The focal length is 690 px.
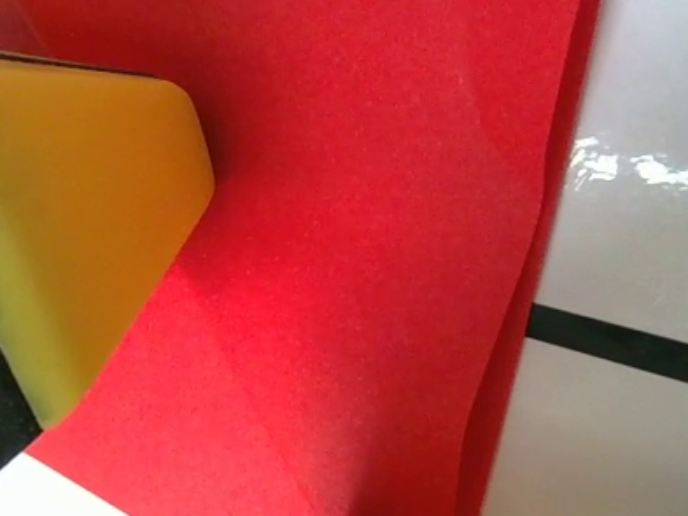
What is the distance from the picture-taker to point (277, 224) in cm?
9.0

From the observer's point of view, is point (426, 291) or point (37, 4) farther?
point (37, 4)

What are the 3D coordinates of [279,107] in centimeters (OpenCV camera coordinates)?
(-0.8, -1.8, 8.7)

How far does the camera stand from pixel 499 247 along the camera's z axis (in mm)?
76

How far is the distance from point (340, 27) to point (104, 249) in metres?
0.04

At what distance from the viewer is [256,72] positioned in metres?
0.09

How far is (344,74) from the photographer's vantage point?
0.08 m

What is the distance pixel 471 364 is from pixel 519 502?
1.7cm

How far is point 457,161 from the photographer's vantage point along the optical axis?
0.08 meters

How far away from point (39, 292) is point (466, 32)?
50 millimetres

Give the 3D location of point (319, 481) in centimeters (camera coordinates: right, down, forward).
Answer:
(-0.3, 3.1, 9.4)

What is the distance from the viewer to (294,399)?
9.4cm

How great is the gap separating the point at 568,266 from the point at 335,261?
0.093 ft

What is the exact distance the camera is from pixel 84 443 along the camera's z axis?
0.12 metres

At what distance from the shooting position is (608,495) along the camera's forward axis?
0.07 meters

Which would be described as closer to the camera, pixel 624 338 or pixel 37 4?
pixel 624 338

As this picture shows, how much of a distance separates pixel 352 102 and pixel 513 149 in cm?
2.0

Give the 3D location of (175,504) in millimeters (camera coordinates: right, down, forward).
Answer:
(-27, 40, 110)

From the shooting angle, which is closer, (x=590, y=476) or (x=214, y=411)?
(x=590, y=476)

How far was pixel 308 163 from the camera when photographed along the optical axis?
8.6 centimetres

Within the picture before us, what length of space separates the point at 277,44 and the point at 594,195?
4.2 cm
